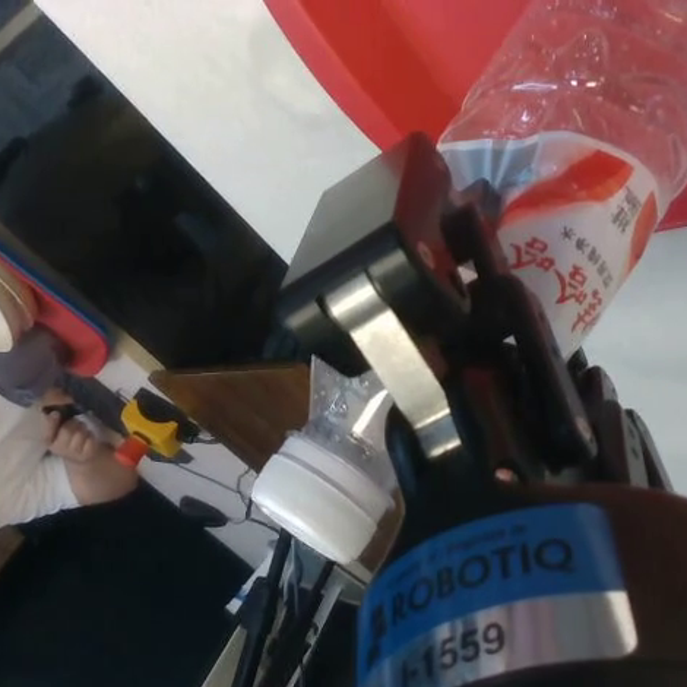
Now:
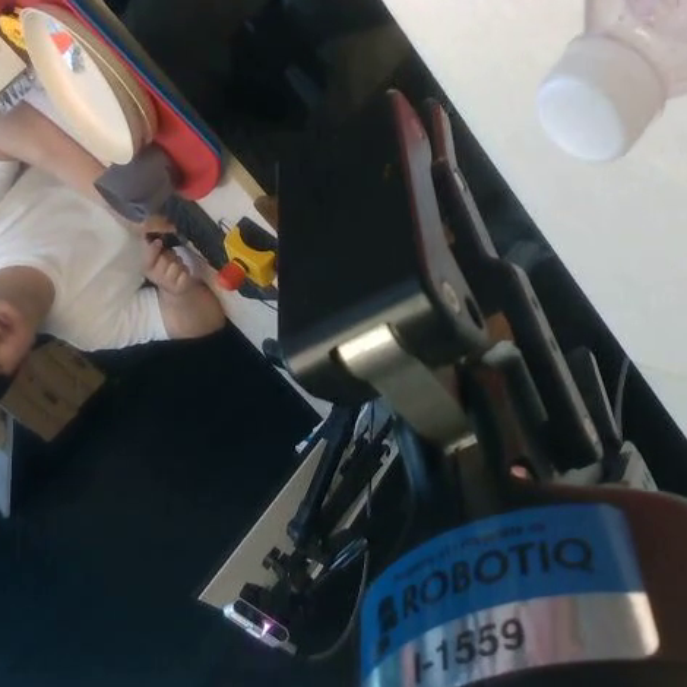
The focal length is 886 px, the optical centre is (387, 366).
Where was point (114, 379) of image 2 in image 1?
[32, 537]
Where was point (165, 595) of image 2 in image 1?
out of view
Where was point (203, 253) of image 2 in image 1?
[105, 422]
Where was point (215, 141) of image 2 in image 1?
[100, 320]
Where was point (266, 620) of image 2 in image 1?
out of view
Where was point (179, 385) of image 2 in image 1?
[102, 536]
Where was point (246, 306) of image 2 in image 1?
[156, 468]
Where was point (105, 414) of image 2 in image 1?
[26, 576]
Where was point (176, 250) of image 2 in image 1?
[78, 418]
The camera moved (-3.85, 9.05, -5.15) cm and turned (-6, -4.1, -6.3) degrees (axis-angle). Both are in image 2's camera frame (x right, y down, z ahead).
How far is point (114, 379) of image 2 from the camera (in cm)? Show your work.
Match in image 1: (32, 537)
Lens distortion: small
Corrected for the turn = (32, 537) rotated by (6, 4.1, 6.3) degrees = (97, 404)
Parallax in y = 404 - 379 = 25 px
Pixels from centre = 404 - 366 = 38 px
Depth = (focal length · move down - pixels from centre · move ahead) / parallax = (886 · 9.05 - 38 · (-5.15)) / 25 = (8018.3 - (-195.7)) / 25 = 8214 / 25 = 328.6 cm
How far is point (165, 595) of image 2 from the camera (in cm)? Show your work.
Match in image 1: out of view, so can't triangulate
Depth ≈ 288.4 cm
